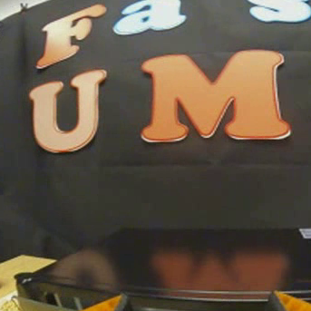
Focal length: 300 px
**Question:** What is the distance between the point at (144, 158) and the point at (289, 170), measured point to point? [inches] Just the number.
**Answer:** 15.3

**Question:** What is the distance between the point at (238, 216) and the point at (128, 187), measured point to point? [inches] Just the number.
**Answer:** 12.8

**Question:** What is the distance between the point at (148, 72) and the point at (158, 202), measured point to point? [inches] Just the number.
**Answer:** 16.5

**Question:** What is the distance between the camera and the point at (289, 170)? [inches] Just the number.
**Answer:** 26.9

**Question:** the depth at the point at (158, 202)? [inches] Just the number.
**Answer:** 32.0

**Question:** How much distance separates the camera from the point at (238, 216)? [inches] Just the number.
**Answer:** 28.8

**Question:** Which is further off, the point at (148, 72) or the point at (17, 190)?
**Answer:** point at (17, 190)

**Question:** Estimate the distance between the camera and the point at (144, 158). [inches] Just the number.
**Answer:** 32.5

